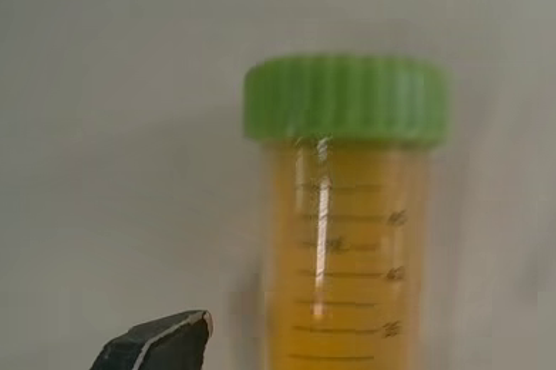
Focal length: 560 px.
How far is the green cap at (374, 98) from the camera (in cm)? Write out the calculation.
Real size ≈ 3.7 cm
Opposite edges: (244, 95), (446, 101)
Size in the image = √((446 - 244)² + (101 - 95)²) = 202 px
Depth = focal length · real size / size in the image = 560 · 3.7 / 202 = 10.3 cm
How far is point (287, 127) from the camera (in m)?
0.097
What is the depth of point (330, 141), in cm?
9.7
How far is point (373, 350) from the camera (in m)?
0.105
